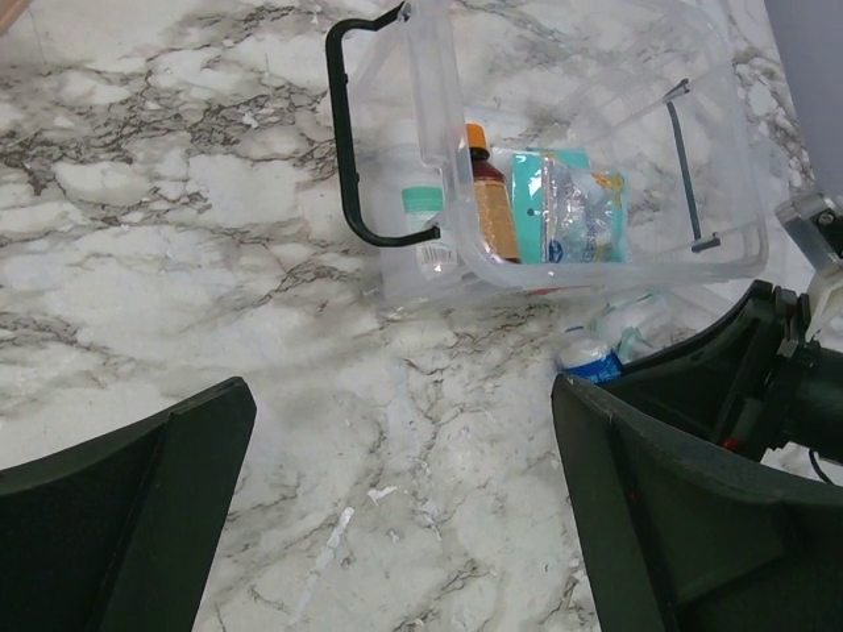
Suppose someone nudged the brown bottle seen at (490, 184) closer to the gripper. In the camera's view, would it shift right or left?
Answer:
left
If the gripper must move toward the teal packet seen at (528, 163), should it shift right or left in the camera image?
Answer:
right
